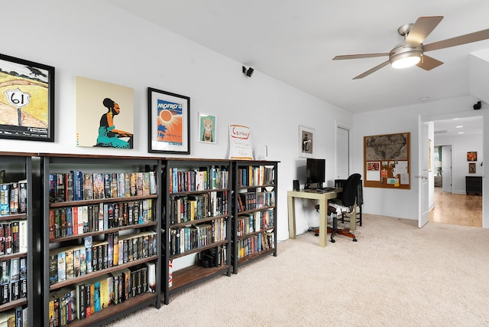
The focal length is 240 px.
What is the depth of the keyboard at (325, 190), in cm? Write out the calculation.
Opposite edges: (316, 190), (334, 189)
Real span ≈ 30.7 cm
Apparent span = √((334 - 316)² + (190 - 189)²) = 18 px
Distance = focal length · real span / apparent span = 240 · 30.7 / 18 = 409.3 cm
